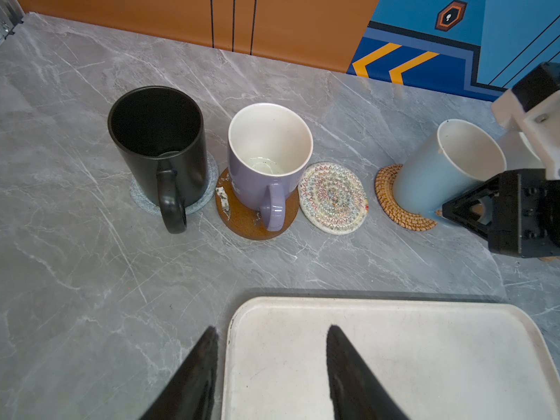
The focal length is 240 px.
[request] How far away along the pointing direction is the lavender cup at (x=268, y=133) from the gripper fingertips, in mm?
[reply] Roughly 228 millimeters.
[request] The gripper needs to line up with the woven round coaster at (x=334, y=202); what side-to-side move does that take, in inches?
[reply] 3.5 inches right.
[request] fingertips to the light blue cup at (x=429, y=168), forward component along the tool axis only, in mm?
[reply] Roughly 200 millimeters.
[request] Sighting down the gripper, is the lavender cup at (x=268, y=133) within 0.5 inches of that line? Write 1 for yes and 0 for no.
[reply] 0
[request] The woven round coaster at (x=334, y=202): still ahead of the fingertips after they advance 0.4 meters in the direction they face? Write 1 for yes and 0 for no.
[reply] 0
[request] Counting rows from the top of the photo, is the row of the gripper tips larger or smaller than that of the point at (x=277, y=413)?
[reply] Smaller.
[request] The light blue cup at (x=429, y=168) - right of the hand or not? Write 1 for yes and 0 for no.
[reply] 1
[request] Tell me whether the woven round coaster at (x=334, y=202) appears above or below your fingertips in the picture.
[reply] Above.
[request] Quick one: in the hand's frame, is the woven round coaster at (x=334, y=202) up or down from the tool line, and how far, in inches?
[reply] 2.2 inches down.
